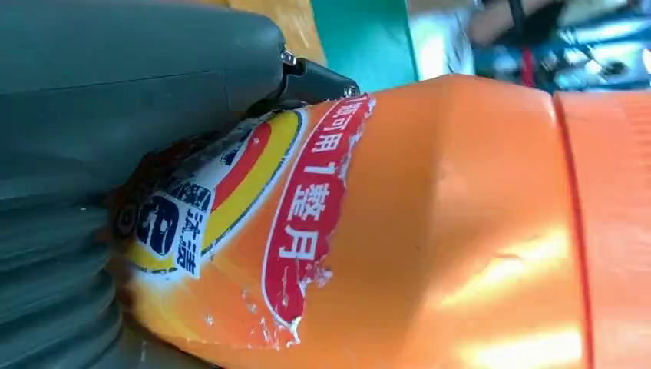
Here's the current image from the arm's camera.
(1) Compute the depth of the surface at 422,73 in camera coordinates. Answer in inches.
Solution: 28.9
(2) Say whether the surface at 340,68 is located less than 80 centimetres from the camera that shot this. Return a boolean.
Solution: True
